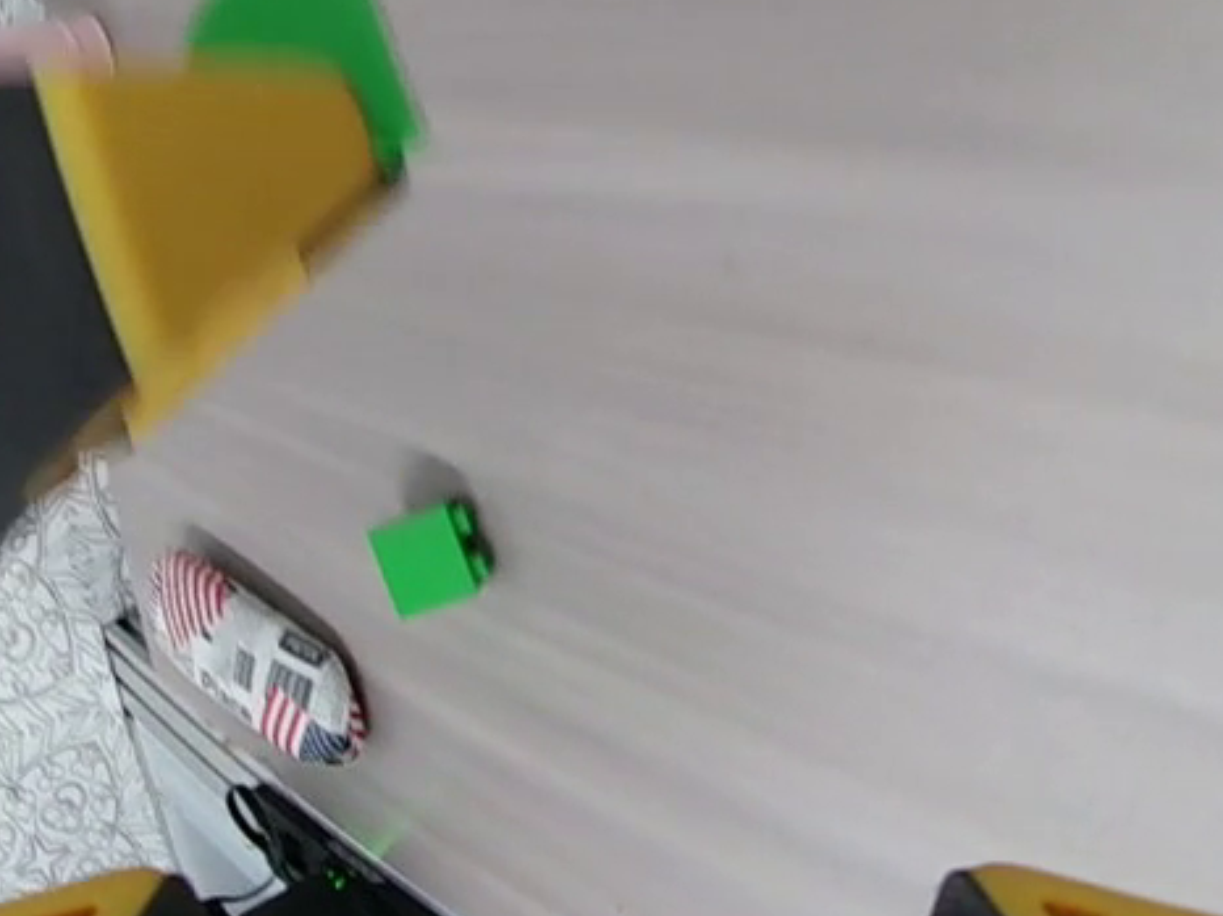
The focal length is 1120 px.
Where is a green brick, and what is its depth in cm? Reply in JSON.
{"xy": [436, 557], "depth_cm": 35.5}
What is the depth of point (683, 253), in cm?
27.4
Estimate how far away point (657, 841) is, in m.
0.345
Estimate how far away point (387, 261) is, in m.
0.360
